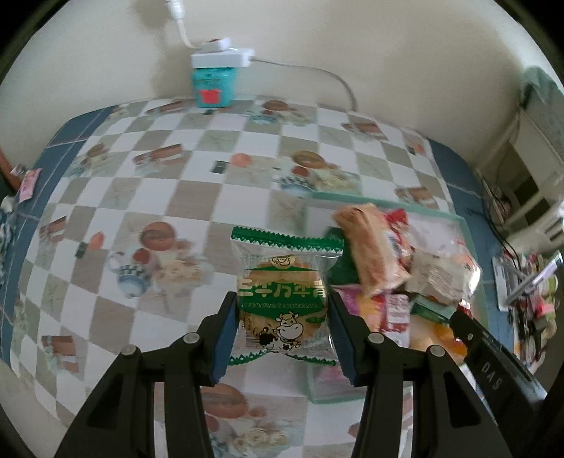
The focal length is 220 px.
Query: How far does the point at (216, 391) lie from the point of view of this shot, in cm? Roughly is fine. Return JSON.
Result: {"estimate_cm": 17}
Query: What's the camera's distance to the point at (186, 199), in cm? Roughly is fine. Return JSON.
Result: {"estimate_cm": 26}
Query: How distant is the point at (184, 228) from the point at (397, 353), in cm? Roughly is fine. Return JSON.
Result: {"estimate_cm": 25}
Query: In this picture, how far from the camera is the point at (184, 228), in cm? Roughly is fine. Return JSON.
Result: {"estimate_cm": 25}
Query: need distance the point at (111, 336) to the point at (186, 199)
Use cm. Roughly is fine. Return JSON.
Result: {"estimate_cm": 20}
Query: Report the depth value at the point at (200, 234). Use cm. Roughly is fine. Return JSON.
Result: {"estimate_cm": 24}
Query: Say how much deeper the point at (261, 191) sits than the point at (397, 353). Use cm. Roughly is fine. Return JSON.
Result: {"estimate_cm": 22}
